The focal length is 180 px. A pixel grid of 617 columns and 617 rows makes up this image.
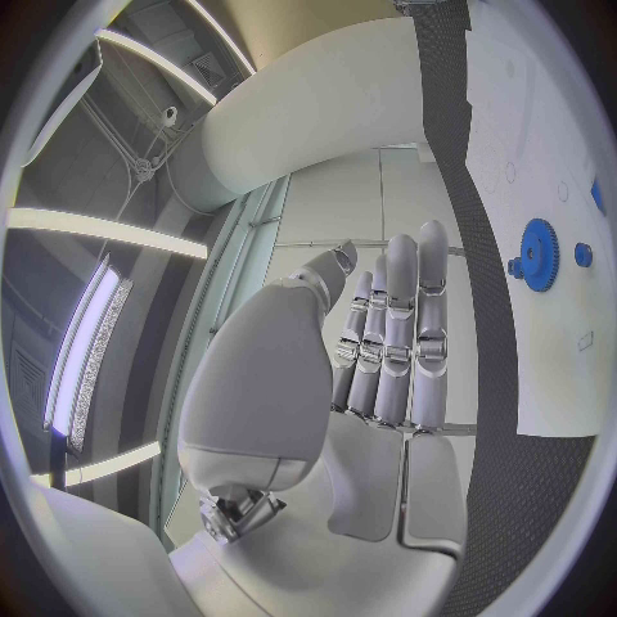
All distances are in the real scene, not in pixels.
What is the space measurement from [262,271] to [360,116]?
55.17 inches

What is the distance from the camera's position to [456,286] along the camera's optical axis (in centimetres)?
93.3

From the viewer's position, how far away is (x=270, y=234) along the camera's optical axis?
1875 mm

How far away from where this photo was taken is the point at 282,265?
4.671 ft

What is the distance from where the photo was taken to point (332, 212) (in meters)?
1.40

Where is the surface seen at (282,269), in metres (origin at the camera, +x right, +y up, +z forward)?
(-0.238, 0.267, 1.404)

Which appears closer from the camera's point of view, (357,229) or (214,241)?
(357,229)

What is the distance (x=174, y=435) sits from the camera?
1.38m

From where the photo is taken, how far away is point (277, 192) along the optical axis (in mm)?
2066

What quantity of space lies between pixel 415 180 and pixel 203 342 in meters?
2.49

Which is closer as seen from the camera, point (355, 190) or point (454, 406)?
point (454, 406)

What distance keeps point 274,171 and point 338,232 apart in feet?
2.13

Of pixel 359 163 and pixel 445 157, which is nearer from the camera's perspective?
pixel 445 157

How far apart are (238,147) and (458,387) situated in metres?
1.99

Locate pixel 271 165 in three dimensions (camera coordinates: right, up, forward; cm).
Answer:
(-30.5, 90.1, 116.6)

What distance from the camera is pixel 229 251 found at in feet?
6.22

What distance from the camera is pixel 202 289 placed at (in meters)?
1.71
